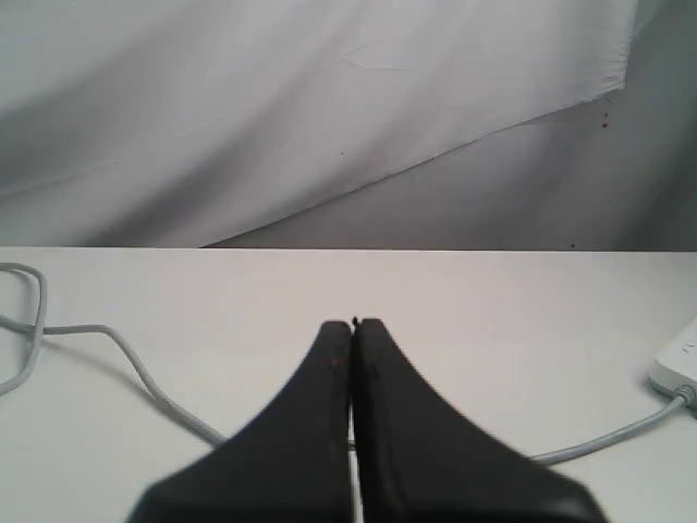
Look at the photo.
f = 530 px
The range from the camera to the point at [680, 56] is 1022 millimeters.
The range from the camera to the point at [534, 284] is 663 millimeters.
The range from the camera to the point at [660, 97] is 1055 millimeters.
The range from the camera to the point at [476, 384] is 470 millimeters.
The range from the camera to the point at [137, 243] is 878 millimeters.
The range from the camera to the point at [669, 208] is 1177 millimeters.
